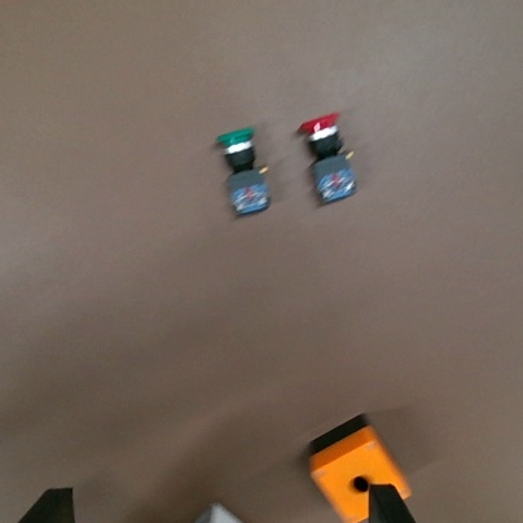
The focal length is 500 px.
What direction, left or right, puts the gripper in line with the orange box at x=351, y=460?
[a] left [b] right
[b] right
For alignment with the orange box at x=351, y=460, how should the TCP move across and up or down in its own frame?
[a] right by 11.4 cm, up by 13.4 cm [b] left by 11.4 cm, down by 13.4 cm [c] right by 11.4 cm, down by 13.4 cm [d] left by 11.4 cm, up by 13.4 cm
[c] right by 11.4 cm, down by 13.4 cm
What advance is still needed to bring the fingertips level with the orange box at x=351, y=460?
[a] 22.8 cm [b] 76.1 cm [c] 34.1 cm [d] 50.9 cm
[c] 34.1 cm
